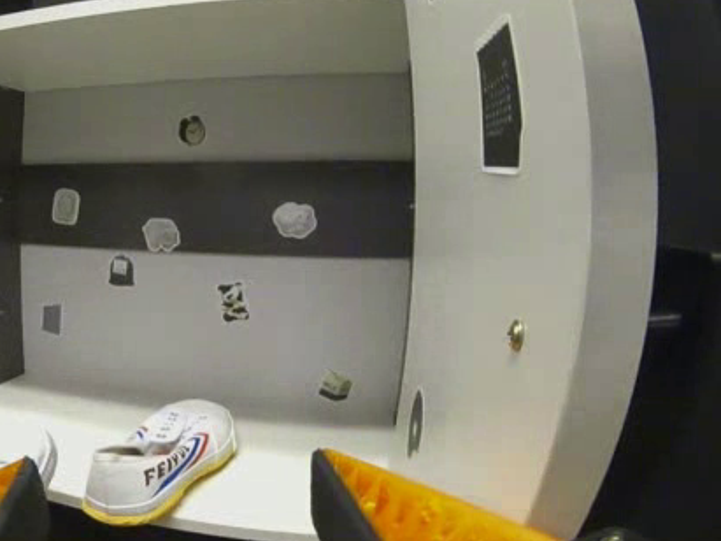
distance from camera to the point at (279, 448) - 0.54 m
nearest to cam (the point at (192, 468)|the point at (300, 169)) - the point at (192, 468)
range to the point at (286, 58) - 0.53 m
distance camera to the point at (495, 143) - 0.17 m
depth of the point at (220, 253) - 0.63 m
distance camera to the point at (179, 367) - 0.65 m
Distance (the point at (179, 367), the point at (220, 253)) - 0.17 m
